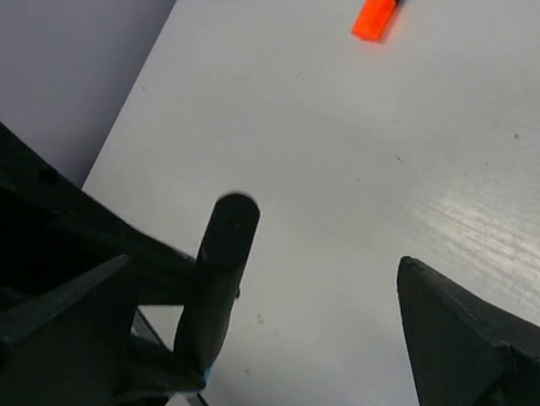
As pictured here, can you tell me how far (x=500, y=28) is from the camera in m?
0.318

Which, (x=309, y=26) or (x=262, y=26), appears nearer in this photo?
(x=309, y=26)

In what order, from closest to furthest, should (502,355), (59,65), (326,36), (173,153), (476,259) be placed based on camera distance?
(502,355) → (476,259) → (326,36) → (173,153) → (59,65)

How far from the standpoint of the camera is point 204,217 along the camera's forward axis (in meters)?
0.475

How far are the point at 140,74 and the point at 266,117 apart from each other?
0.277 meters

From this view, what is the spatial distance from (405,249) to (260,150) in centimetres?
17.6

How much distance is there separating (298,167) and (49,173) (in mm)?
245

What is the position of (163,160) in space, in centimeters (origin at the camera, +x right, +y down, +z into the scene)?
(-11.7, -4.6, 55.6)

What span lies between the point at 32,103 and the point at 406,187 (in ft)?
1.697

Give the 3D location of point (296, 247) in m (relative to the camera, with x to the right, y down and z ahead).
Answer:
(0.020, 0.034, 0.383)

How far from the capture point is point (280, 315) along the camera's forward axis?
37.4cm

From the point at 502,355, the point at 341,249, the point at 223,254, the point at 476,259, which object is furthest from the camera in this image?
the point at 341,249

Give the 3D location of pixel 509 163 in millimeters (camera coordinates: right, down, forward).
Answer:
(140, -23, 289)

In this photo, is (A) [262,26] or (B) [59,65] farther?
(B) [59,65]

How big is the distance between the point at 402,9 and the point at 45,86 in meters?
0.472

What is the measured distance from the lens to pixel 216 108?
512 millimetres

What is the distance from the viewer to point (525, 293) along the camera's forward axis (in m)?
0.262

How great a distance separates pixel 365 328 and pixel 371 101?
6.54 inches

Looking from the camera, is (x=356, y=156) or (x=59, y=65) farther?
(x=59, y=65)

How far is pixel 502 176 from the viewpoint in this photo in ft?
0.950

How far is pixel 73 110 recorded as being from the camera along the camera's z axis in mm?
679

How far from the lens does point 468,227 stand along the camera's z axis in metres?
0.294

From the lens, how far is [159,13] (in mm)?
691
